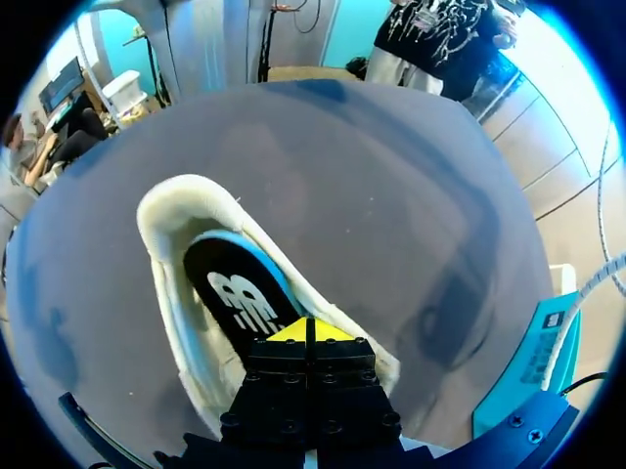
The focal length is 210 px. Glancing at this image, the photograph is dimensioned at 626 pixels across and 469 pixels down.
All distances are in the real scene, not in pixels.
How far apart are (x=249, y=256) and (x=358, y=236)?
14.2 cm

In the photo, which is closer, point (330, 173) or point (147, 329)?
point (147, 329)

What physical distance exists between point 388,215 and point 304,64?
93.50 inches

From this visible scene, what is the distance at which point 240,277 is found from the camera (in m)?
0.098

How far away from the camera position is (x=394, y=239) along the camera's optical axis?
218 millimetres

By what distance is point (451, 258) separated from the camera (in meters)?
0.226

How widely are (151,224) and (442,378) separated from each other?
1.001 ft

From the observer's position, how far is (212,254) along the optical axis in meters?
0.094

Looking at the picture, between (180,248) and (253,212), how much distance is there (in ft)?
0.372

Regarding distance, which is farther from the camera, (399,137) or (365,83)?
(365,83)

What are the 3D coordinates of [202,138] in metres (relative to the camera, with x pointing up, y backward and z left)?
(0.133, -0.222, 0.143)

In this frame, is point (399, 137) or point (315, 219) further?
point (399, 137)

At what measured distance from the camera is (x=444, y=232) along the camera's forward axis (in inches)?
9.37

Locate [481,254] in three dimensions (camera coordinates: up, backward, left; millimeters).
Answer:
(-24, -242, -265)

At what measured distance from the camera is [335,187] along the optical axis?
0.746 feet

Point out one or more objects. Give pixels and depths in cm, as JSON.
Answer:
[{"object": "shoe", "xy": [171, 220], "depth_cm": 7.7}, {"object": "black insole", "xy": [236, 294], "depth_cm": 10.5}]

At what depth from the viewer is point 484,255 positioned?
243 mm

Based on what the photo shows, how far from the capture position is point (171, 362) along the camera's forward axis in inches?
5.28
